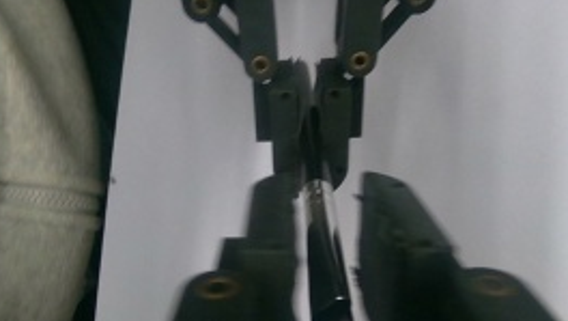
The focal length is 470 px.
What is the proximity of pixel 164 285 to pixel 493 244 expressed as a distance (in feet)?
0.53

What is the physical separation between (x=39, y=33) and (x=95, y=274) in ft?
0.48

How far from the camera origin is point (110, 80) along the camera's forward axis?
309 mm

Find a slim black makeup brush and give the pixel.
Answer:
(328, 289)

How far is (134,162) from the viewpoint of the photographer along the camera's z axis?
0.23 m

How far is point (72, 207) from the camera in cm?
25.2

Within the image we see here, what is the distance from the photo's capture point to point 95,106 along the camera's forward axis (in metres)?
0.29

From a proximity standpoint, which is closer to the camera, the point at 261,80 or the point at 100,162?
the point at 261,80

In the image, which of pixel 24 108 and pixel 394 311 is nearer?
pixel 394 311

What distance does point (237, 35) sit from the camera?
0.426 feet

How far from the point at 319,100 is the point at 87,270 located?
0.19m

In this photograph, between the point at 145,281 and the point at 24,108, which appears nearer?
the point at 145,281

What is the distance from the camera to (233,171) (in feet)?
0.76

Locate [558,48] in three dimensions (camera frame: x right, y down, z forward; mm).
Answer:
(136, -55, 233)

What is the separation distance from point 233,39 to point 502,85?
0.16 meters

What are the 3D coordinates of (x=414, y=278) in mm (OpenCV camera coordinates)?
(21, 19, 75)

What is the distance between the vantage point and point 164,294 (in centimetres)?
22.4

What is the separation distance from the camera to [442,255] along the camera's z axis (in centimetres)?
7.4
